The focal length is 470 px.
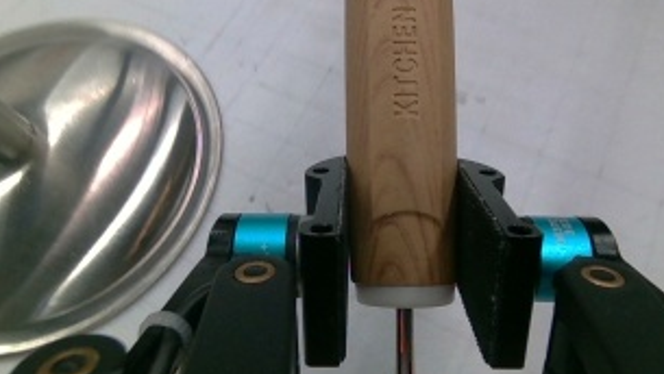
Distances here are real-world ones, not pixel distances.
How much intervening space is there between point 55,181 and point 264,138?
80 mm

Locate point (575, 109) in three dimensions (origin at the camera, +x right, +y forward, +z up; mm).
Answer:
(103, 194, 33)

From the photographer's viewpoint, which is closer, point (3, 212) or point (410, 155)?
point (410, 155)

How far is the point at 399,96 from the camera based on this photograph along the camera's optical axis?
99mm

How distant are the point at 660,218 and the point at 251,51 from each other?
7.19 inches

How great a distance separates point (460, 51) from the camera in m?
0.209

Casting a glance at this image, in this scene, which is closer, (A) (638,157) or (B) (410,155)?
(B) (410,155)

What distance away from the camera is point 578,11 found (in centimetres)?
21.4

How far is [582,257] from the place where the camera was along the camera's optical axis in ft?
0.246

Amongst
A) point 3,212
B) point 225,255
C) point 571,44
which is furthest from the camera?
point 571,44

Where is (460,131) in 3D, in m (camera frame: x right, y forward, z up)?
(0.053, 0.193, 0.023)

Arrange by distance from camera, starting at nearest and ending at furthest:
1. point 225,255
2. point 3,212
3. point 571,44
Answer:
point 225,255 < point 3,212 < point 571,44

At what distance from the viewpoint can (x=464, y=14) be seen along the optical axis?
0.217m

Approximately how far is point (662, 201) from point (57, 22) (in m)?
0.276

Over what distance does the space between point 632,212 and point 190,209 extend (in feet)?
0.555

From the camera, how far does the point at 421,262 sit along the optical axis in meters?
0.096

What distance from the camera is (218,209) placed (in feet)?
0.609

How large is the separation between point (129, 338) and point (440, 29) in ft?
0.474

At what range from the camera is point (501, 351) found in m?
0.081

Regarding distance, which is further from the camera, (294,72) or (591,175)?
(294,72)

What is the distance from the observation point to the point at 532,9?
216 millimetres

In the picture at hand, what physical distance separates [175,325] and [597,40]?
0.713 ft

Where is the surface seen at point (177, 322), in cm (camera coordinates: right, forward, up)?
(-2.2, 7.0, -2.0)
